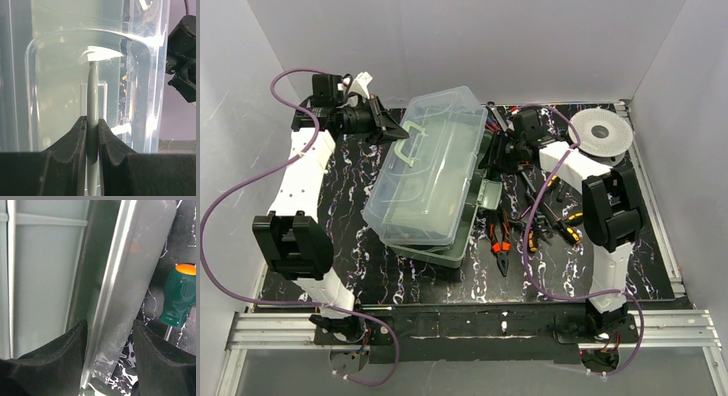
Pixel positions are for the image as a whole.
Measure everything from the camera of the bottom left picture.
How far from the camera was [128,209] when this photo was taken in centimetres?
11.3

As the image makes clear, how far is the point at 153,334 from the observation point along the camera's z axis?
10.2 centimetres

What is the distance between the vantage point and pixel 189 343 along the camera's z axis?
187 millimetres

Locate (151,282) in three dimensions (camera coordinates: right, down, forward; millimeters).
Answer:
(61, -17, 198)

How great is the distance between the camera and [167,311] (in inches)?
6.63

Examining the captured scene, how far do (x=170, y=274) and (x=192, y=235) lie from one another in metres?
0.044

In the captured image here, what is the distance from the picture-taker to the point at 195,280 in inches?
5.60

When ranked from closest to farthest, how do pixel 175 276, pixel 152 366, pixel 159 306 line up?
pixel 152 366, pixel 175 276, pixel 159 306

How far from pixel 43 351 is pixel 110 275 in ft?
0.219

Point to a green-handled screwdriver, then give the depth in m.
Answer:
(181, 296), 0.148 m

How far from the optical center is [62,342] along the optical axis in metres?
0.093

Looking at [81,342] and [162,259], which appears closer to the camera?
[81,342]

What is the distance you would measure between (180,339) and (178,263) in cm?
8.5

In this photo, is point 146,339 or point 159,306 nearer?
point 146,339

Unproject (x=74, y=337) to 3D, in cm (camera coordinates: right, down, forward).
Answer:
(-1.3, 2.3, 10.1)

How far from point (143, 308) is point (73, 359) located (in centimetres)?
14.7

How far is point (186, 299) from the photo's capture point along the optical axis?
0.148 m

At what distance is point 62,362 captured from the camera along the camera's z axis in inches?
2.57
